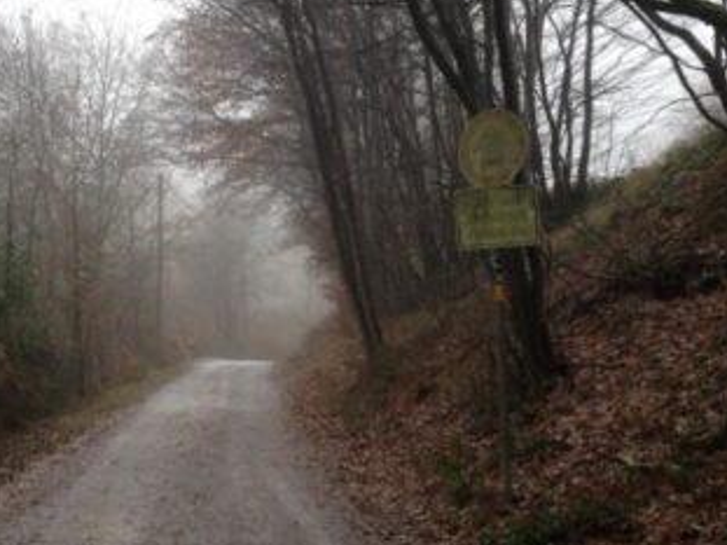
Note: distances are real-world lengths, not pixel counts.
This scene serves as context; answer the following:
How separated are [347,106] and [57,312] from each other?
7794 mm

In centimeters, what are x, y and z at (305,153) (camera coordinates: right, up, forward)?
(-136, 275, 2313)

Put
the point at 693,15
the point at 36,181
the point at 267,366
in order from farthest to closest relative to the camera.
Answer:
the point at 267,366, the point at 36,181, the point at 693,15

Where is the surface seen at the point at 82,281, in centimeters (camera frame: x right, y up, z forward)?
(-650, -22, 2283)

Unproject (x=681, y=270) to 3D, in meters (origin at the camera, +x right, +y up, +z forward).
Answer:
(3.35, 0.03, 10.99)

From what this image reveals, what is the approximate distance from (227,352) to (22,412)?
108 feet

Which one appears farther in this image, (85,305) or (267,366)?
(267,366)

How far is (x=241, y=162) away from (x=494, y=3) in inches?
563

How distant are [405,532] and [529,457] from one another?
4.60 ft

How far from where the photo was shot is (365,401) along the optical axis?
15646mm

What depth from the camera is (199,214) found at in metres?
38.1

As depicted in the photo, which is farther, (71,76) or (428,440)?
(71,76)

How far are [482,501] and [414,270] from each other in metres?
14.1

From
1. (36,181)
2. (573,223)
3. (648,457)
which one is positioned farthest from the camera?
(36,181)

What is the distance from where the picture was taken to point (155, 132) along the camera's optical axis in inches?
980

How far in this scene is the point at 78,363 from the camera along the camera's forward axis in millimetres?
21961

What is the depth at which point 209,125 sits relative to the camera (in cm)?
2246

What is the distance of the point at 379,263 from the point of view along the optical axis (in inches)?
950

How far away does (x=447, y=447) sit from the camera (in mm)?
10605

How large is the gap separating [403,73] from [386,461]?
9458 millimetres

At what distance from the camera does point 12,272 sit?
16936 mm

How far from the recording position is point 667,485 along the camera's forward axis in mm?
7081

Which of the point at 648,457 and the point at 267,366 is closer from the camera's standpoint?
the point at 648,457
